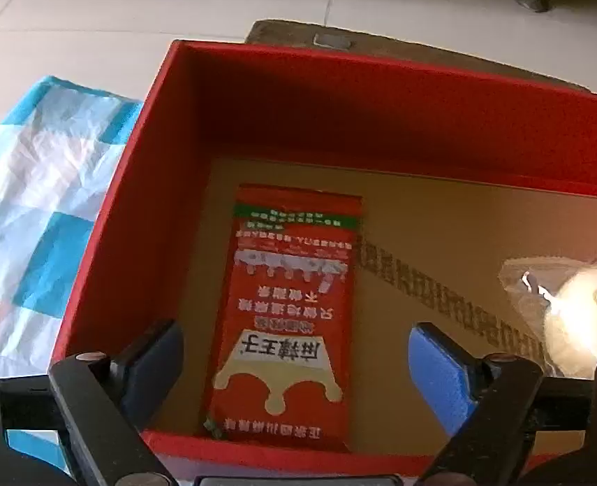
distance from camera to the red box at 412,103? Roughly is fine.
approx. 250 millimeters

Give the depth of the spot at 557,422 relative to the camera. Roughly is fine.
approx. 89 millimeters

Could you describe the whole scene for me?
I'm looking down into an open box with a printed packet lying flat inside it and a wrapped round item near the right edge. A checked cloth lies to the left of the box, and a tiled floor shows behind it. My gripper fingers reach in from the bottom of the view.

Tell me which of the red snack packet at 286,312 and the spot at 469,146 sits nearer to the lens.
the red snack packet at 286,312

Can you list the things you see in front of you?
I can see an open box, a printed snack packet, a pale round item in clear wrapping, a checked cloth and my two gripper fingers.

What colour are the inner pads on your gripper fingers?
The inner pads on my gripper fingers are blue.

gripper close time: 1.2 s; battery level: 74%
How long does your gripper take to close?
My gripper takes 1.2 seconds to close.

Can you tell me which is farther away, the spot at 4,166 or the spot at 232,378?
the spot at 4,166

